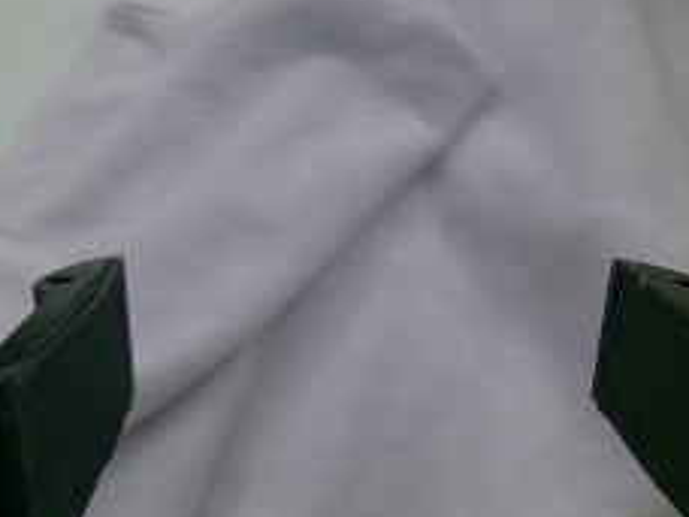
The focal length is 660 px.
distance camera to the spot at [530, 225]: 25.3 centimetres
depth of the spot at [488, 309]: 23.5 centimetres
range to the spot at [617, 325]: 10.4 centimetres
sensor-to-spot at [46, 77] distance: 28.3 centimetres
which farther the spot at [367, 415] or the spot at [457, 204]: The spot at [457, 204]
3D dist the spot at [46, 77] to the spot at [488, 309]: 21.3 centimetres
